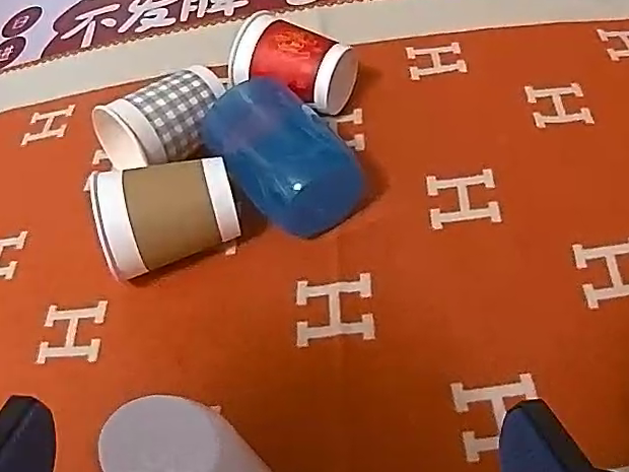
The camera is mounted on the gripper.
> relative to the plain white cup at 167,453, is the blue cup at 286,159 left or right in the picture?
right
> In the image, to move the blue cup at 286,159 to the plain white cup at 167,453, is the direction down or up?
down
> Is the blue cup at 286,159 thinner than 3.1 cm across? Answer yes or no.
no
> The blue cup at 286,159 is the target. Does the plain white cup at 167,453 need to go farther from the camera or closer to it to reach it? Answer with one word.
farther
